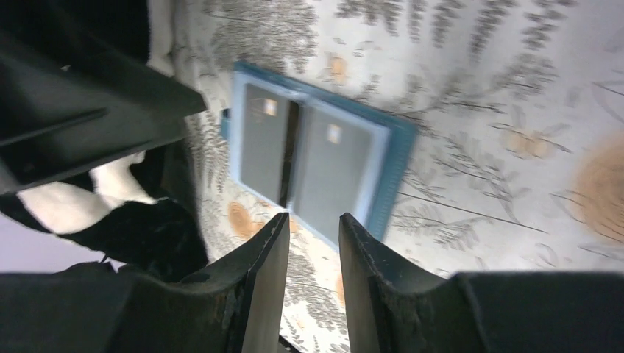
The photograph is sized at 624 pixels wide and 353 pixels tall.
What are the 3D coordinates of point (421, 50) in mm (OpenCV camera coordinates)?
(53, -65, 157)

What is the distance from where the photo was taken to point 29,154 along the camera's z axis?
0.509 feet

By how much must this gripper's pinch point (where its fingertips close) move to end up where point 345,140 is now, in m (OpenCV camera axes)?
(0.019, -0.043, 0.044)

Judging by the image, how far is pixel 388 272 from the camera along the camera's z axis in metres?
0.078

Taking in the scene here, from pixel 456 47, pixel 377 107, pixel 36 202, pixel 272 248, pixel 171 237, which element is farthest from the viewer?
pixel 171 237

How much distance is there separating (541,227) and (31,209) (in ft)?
1.247

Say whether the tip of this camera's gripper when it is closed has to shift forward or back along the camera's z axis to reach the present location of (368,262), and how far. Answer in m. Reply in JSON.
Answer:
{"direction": "back", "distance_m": 0.063}

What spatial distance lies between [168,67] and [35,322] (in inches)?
13.20

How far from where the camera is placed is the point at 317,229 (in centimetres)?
23.0

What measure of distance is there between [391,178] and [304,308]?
168 millimetres

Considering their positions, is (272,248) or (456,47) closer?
(272,248)

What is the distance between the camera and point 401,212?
0.191m

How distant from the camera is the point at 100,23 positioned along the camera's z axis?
230 mm

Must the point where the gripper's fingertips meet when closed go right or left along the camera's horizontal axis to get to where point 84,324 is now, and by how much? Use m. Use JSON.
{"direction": "left", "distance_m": 0.021}

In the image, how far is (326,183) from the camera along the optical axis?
213 mm

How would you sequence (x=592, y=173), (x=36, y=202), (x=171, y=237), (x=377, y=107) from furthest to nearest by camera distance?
(x=171, y=237) > (x=36, y=202) > (x=377, y=107) > (x=592, y=173)

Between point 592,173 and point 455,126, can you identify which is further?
point 455,126

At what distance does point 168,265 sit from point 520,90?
382 millimetres

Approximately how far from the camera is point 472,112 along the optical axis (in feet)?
0.489

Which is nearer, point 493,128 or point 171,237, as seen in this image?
point 493,128

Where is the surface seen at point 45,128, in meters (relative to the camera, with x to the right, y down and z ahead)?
(-0.127, -0.025, 0.149)

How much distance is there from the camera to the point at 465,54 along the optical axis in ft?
0.473

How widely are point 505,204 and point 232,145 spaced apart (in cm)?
20.3

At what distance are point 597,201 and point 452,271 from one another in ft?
0.252

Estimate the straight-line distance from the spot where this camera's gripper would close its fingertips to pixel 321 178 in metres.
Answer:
0.069

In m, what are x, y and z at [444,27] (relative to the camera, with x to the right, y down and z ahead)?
(0.060, -0.071, 0.147)

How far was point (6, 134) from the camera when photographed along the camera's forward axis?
0.145 metres
